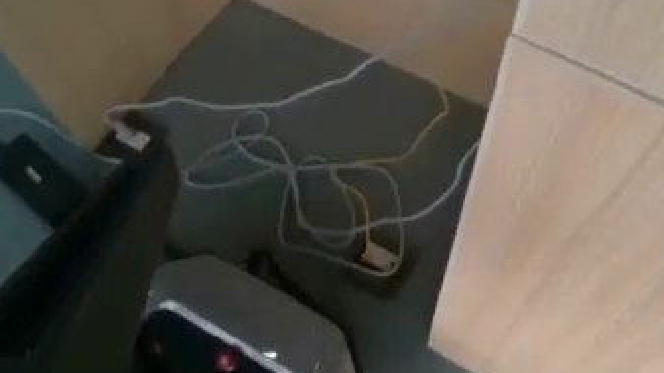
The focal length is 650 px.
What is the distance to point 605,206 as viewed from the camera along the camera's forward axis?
1.353 feet

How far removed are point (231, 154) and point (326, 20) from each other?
0.309 meters

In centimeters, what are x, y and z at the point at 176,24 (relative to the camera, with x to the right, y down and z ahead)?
(-28.9, -30.3, 124.4)

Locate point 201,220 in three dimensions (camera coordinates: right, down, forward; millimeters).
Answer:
(-226, 60, 1166)

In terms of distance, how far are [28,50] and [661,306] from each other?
0.940 m

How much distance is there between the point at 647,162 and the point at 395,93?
2.789 feet

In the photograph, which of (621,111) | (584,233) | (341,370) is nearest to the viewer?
(621,111)

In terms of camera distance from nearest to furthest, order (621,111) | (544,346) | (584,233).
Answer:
1. (621,111)
2. (584,233)
3. (544,346)

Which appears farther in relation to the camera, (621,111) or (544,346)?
(544,346)

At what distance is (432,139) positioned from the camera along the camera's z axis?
1146mm

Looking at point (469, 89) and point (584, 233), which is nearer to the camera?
point (584, 233)

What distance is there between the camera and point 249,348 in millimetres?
903

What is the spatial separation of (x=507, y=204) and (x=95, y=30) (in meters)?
0.846

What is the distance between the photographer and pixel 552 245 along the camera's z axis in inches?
19.57

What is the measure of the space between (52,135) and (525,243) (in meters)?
1.007

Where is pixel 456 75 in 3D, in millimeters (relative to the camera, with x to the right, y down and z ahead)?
(221, -194, 1133)

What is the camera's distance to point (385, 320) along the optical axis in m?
1.039

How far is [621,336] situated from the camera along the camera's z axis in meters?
0.552

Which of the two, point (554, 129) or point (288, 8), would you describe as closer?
point (554, 129)

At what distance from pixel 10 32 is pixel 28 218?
1.204ft

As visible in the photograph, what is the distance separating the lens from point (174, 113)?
1253 mm

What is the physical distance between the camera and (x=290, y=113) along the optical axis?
1211mm

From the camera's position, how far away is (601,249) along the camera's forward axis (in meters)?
0.458
